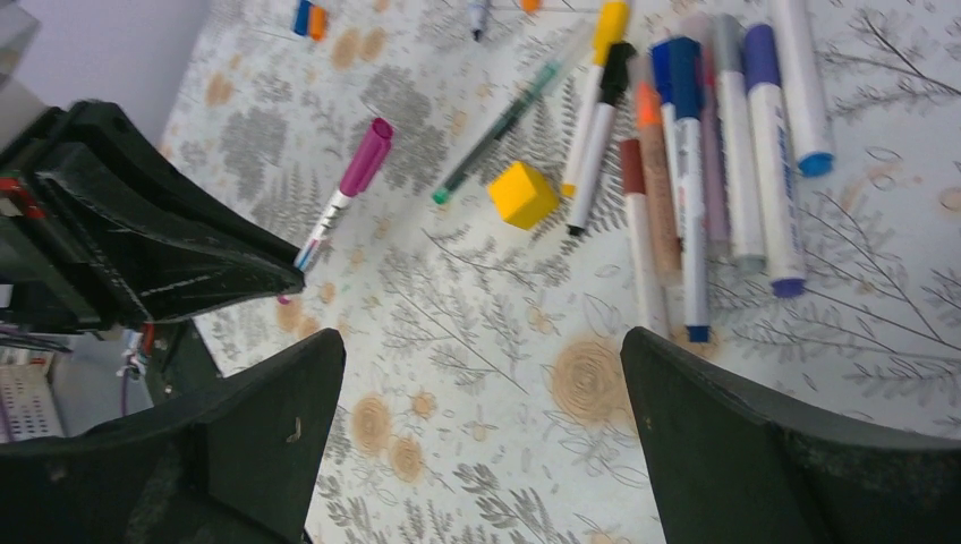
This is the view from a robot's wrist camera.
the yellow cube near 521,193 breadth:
3.3 centimetres
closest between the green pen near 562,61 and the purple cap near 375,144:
The purple cap
